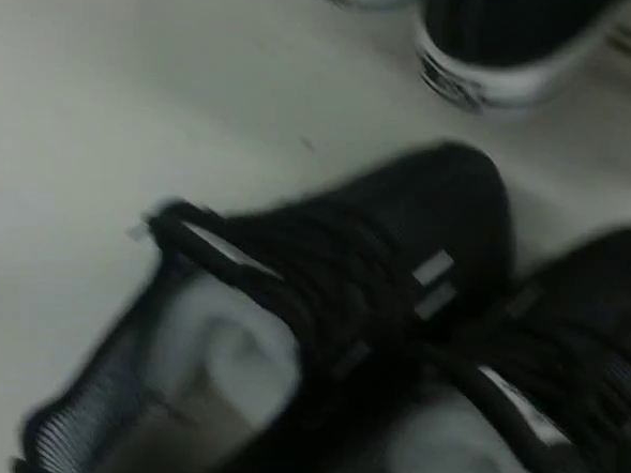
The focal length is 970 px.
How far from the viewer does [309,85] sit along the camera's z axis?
573mm

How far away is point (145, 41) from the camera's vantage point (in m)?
0.604

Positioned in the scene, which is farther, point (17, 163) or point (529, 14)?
point (17, 163)

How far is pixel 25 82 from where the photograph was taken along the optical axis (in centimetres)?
58.0

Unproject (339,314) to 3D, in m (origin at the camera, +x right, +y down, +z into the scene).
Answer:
(0.009, 0.029, 0.355)

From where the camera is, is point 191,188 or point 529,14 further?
point 191,188

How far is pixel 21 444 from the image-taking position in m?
0.292

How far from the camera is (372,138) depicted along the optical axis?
54.2cm

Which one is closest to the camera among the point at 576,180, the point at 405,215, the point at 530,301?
the point at 530,301

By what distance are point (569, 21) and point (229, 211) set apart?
195 mm

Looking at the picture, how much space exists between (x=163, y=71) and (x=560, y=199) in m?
0.245

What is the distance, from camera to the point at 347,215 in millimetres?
397

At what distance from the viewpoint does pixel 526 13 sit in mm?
394

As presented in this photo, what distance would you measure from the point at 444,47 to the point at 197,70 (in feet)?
0.688

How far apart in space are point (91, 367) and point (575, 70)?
0.242 meters

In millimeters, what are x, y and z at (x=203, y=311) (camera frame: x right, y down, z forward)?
(-42, 28, 363)

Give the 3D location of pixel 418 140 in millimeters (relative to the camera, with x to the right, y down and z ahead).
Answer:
(57, -53, 539)

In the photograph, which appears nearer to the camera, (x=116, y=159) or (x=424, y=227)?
(x=424, y=227)

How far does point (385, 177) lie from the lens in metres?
0.438

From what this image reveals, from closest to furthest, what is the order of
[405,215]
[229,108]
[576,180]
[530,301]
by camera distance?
1. [530,301]
2. [405,215]
3. [576,180]
4. [229,108]

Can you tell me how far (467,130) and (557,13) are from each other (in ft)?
0.486

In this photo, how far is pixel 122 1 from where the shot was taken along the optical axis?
24.91 inches
